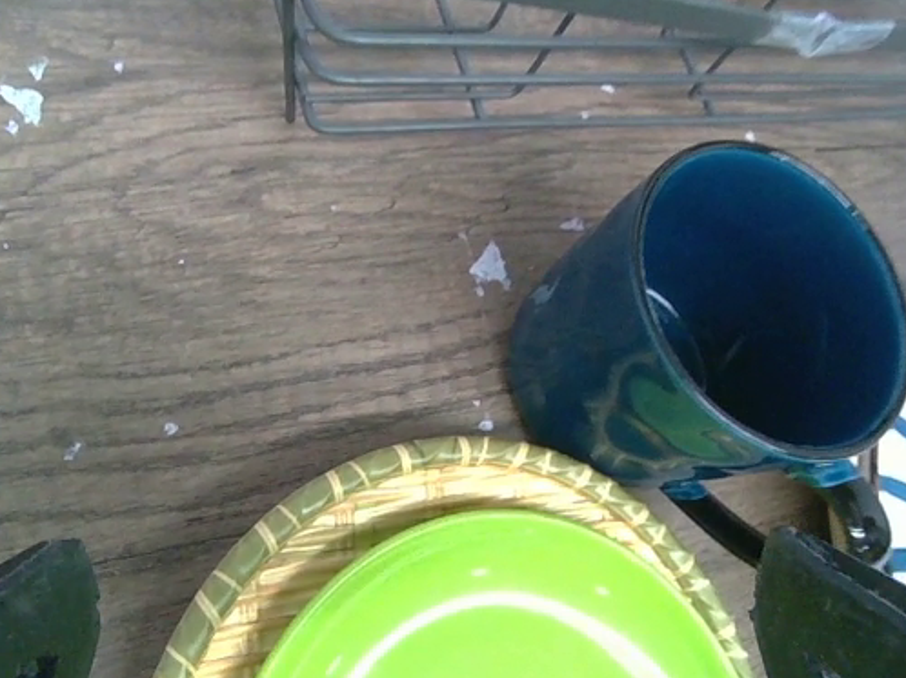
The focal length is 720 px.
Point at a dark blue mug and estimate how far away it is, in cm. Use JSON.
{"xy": [717, 333], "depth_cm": 25.4}
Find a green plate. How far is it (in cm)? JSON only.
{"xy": [504, 631], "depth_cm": 19.7}
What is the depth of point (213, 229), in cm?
23.1
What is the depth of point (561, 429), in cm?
22.2
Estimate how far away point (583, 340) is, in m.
0.195
